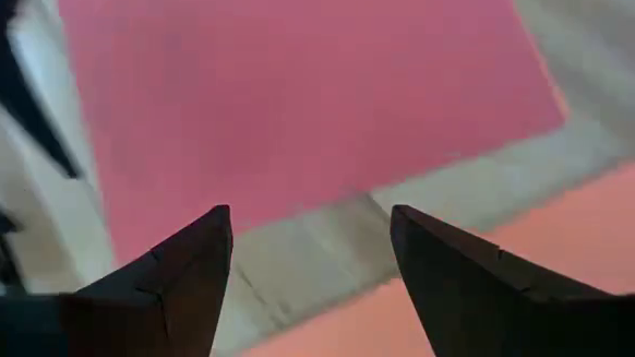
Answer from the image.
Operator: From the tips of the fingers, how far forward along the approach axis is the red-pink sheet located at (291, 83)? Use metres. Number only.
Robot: 0.069
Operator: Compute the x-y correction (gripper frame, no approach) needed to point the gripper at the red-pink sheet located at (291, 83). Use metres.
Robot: left 0.008, up 0.033
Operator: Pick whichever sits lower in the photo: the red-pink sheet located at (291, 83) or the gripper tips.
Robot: the gripper tips
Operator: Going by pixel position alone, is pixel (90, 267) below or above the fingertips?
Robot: below
